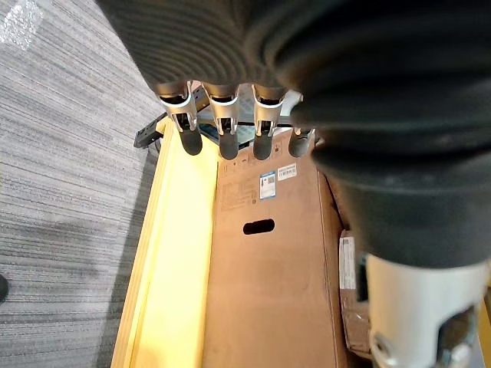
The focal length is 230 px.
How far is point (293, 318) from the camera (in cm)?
38.4
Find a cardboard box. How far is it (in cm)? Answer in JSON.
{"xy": [273, 308], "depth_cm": 41.1}
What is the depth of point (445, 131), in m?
0.042
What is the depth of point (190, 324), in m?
0.470
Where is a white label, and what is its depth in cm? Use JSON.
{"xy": [268, 179], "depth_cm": 51.4}
